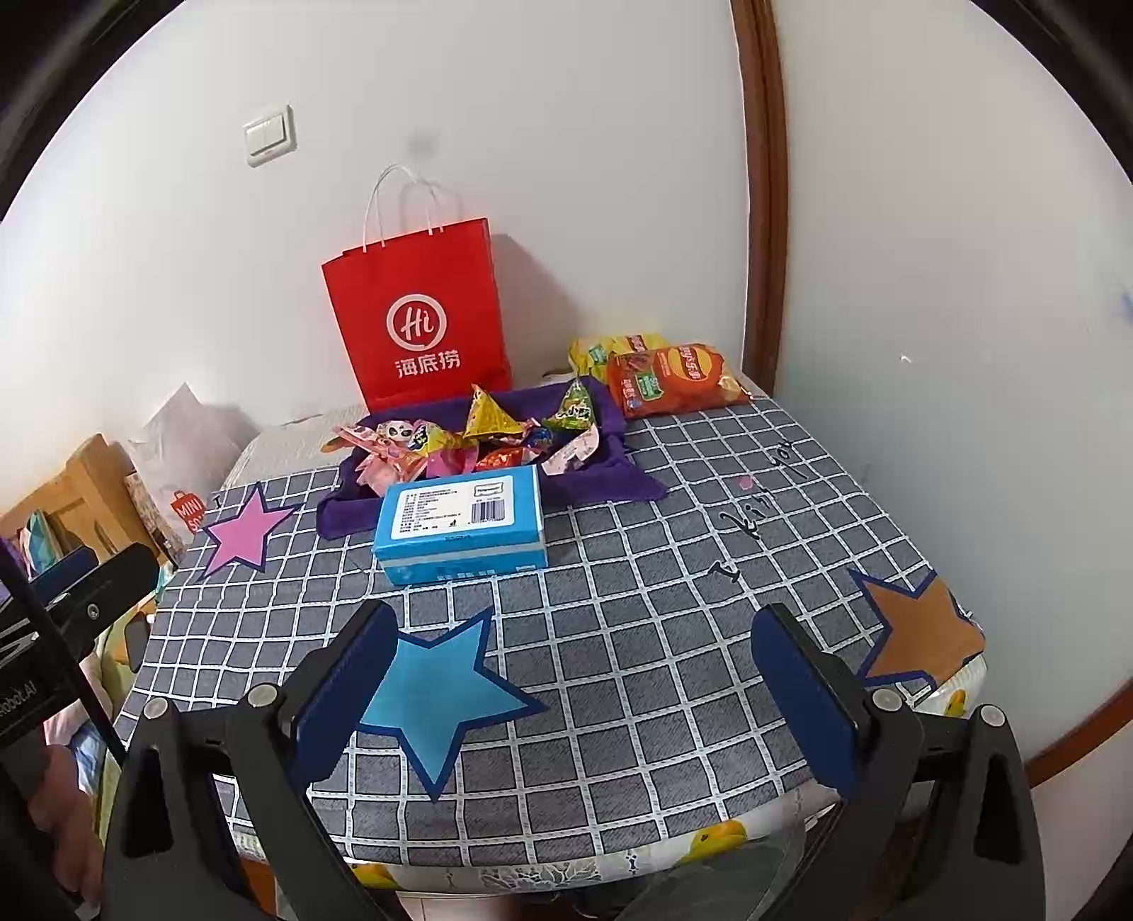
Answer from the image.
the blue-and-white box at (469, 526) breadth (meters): 0.097
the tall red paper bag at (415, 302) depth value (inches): 20.5
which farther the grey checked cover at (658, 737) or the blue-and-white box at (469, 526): blue-and-white box
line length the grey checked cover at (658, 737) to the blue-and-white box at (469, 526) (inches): 9.1
